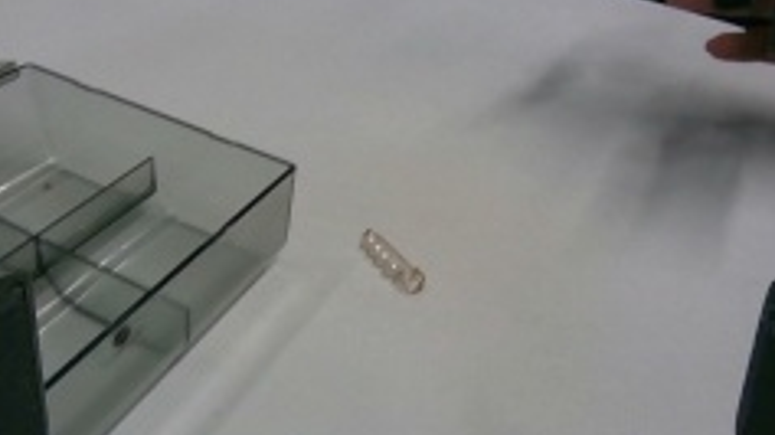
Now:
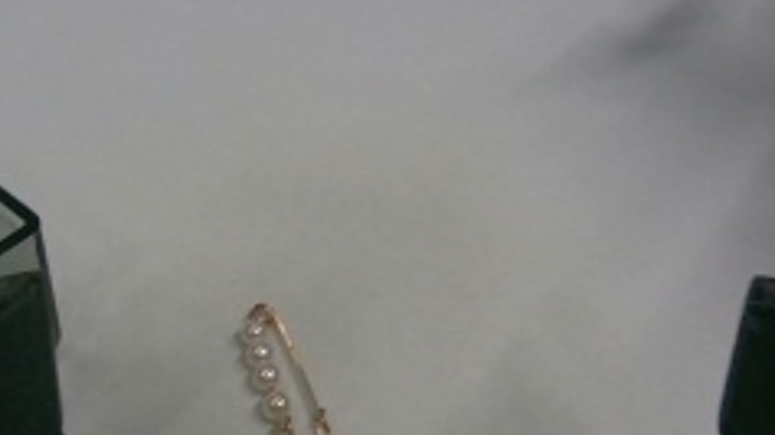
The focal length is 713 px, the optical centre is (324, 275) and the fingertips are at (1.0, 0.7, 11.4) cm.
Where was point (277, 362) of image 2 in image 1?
[386, 253]
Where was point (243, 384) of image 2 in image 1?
[371, 263]
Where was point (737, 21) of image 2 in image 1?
[590, 76]
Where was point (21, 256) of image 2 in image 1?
[283, 188]
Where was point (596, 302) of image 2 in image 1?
[543, 218]
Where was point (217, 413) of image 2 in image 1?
[363, 277]
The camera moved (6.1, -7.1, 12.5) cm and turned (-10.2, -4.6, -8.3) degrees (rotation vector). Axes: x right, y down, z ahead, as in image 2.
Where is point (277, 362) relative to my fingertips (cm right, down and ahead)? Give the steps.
In image 1: (386, 253)
Lens distortion: small
Without the rotation = (386, 253) rotated by (10.2, 4.6, 8.3) degrees = (458, 137)
Parallax in y = 137 - 362 = -225 px
Pixels from centre = 137 - 275 = -138 px
Depth = (focal length · move down - pixels from centre · move ahead) / parallax = (713 · (-7.1) - (-138) · 12.5) / (-225) = (-5062.3 - (-1725)) / (-225) = -3337.3 / (-225) = 14.8 cm
Right of the camera = (x - centre x) · depth / focal length = (277 - 324) · 14.8 / 713 = -1.0 cm
Down from the camera = (y - centre y) · depth / focal length = (362 - 275) · 14.8 / 713 = 1.8 cm
Offset = (right, down, depth) - fingertips = (-1.0, 1.8, 14.8) - (1.0, 0.7, 11.4) = (-2.0, 1.1, 3.4) cm
Is that point where the fingertips would close? no
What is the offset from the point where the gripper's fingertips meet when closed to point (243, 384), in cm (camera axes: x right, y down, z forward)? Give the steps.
In image 1: (371, 263)
Lens distortion: small
Without the rotation = (371, 263) rotated by (10.2, 4.6, 8.3) degrees = (441, 145)
Parallax in y = 145 - 384 = -239 px
Pixels from centre = 145 - 275 = -130 px
Depth = (focal length · move down - pixels from centre · move ahead) / parallax = (713 · (-7.1) - (-130) · 12.5) / (-239) = (-5062.3 - (-1625)) / (-239) = -3437.3 / (-239) = 14.4 cm
Right of the camera = (x - centre x) · depth / focal length = (243 - 324) · 14.4 / 713 = -1.6 cm
Down from the camera = (y - centre y) · depth / focal length = (384 - 275) · 14.4 / 713 = 2.2 cm
Offset = (right, down, depth) - fingertips = (-1.6, 2.2, 14.4) - (1.0, 0.7, 11.4) = (-2.6, 1.5, 3.0) cm
Is that point where the fingertips would close? no
